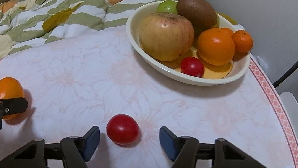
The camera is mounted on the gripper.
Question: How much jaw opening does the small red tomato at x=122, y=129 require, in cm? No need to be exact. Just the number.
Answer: 3

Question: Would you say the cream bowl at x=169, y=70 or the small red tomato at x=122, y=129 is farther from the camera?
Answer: cream bowl

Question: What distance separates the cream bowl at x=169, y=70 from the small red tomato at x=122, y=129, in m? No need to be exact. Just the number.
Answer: 0.08

